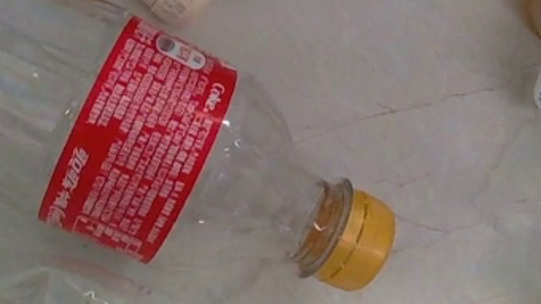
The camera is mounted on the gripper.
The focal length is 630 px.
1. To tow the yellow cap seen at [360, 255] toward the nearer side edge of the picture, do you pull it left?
no
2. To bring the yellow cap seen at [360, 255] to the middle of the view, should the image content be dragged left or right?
left
